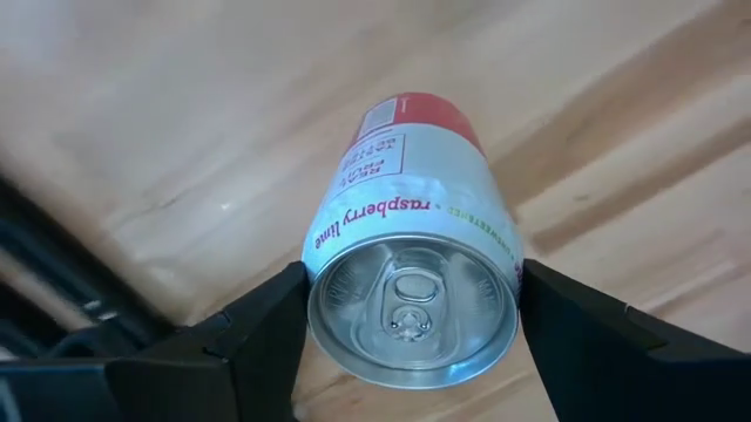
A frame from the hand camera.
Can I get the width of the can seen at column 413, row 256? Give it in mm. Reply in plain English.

A gripper closing on the can seen at column 413, row 256 needs an opening of about 58 millimeters.

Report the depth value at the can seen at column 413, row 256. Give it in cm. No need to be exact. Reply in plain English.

The estimated depth of the can seen at column 413, row 256 from the camera is 10 centimeters.

